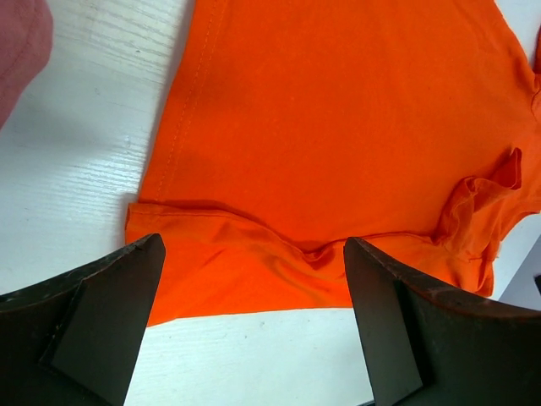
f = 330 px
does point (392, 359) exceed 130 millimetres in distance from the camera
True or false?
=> false
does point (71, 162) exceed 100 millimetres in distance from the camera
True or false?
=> true
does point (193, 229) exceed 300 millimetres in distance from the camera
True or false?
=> false
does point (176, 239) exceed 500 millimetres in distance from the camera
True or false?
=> false
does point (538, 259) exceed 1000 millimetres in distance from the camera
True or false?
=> false
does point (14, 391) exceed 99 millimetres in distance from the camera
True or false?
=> false
